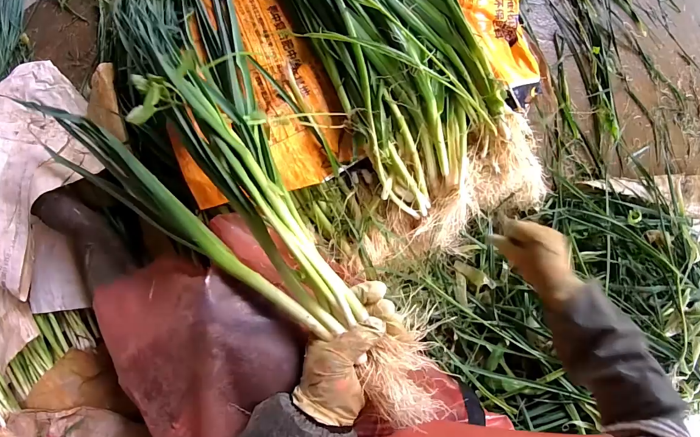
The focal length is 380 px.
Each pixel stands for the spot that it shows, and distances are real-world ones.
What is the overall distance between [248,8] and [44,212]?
544 mm

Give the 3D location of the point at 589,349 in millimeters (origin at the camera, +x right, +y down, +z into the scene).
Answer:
(273, 147, 345)

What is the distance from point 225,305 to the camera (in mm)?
360

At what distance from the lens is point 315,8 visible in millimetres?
545

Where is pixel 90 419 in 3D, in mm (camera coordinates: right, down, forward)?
(-558, 420, 570)

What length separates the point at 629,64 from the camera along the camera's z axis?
0.794 m

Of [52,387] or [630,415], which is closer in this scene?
[630,415]

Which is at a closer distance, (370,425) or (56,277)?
(370,425)

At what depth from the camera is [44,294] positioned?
0.624 metres

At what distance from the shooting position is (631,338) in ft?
1.066

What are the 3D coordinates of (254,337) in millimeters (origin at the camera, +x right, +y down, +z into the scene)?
(-96, 118, 353)

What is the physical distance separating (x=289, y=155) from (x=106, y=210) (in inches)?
16.89

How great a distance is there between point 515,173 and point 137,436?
2.910ft

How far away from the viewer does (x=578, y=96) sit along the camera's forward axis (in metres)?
0.776

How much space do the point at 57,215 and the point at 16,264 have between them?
0.141 meters

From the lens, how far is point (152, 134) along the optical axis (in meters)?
0.597

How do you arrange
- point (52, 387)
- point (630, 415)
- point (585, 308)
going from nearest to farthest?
point (630, 415) < point (585, 308) < point (52, 387)

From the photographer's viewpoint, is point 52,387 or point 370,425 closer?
point 370,425

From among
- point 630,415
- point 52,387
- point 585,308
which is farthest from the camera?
point 52,387

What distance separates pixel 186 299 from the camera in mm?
371

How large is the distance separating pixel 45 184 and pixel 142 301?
0.369 metres

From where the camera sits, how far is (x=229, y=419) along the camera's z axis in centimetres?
34.2

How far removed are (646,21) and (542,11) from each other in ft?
1.551
